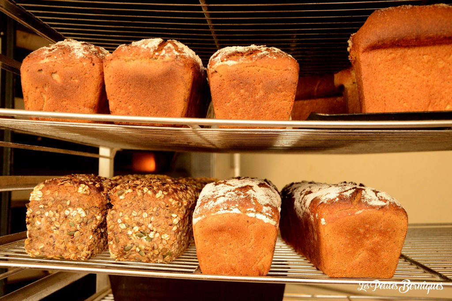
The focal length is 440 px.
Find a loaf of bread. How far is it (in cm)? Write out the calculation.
Position in the image: (344, 228)
Edges: (281, 206), (401, 248)
Size in the image = sqrt((401 - 281)**2 + (248 - 206)**2) = 127 px
Physical size ~ 15.7 cm
Distance from the camera = focal length * physical size / size in the image = 440 * 15.7 / 127 = 54.4 cm
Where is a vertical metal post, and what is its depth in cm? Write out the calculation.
Position in the image: (107, 173)
Edges: (101, 290), (108, 147)
Size in the image = sqrt((108 - 101)**2 + (290 - 147)**2) = 143 px
Physical size ~ 28.0 cm
Distance from the camera = focal length * physical size / size in the image = 440 * 28.0 / 143 = 86.2 cm
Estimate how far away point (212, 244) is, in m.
0.54
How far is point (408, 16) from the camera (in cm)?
52.6
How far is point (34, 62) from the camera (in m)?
0.56
